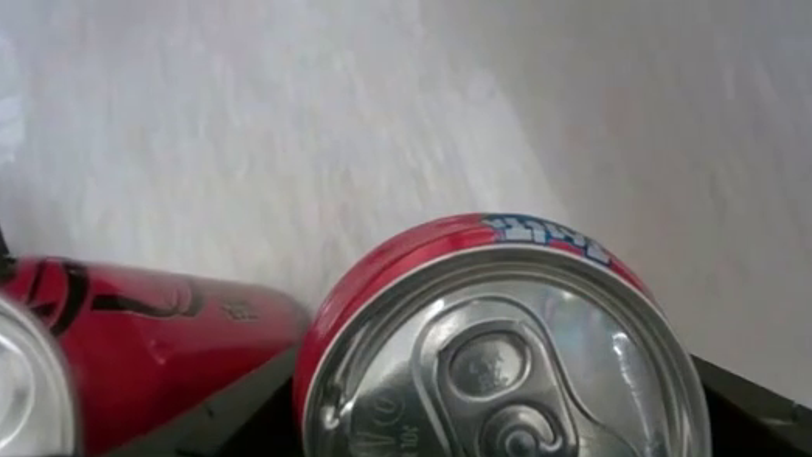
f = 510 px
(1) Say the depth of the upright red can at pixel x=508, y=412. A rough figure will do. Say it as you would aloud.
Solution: seven centimetres
